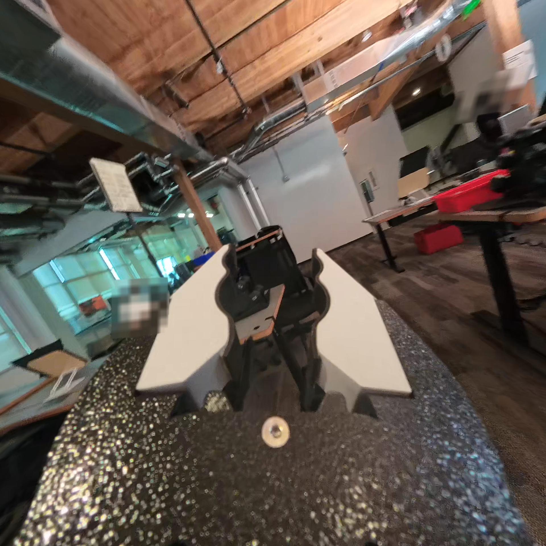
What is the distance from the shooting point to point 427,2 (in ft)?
12.17

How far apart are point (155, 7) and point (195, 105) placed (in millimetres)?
1422

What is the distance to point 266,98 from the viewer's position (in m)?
4.51

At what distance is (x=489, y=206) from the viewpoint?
1082 millimetres

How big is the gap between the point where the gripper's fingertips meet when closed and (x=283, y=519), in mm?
127

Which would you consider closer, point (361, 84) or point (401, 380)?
point (401, 380)

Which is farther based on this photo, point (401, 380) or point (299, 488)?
point (401, 380)

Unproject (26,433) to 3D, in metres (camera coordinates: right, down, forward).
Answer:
(-1.463, 0.954, 1.359)

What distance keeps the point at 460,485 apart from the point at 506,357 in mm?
1710

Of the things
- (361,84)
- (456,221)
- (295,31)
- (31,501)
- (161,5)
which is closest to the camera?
(456,221)

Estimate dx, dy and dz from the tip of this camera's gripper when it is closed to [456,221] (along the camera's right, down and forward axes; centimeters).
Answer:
(102.7, -27.0, 113.0)

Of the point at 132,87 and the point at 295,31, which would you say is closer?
the point at 132,87

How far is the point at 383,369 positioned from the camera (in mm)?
67

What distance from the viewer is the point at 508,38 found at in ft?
9.53

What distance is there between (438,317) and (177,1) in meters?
3.68

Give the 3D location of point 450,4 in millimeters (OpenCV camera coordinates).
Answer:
(2283, -3452, 2944)

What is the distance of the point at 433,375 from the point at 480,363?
5.421 feet

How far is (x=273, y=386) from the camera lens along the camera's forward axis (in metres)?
1.79

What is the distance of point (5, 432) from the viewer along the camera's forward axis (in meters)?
1.45

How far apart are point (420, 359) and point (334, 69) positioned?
4636 millimetres

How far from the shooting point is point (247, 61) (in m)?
3.33

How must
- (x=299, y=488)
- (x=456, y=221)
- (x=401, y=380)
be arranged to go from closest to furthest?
(x=299, y=488) → (x=401, y=380) → (x=456, y=221)

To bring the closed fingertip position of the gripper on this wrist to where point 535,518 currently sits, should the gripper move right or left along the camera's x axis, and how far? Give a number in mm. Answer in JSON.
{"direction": "right", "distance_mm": 793}

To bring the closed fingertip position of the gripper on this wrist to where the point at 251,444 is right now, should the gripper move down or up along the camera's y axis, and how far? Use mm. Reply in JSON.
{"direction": "down", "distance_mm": 51}

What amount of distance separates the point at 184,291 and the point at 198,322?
21 mm

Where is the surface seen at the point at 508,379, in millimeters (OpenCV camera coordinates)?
(1124, 509, 1095)

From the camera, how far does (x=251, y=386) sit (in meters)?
1.91
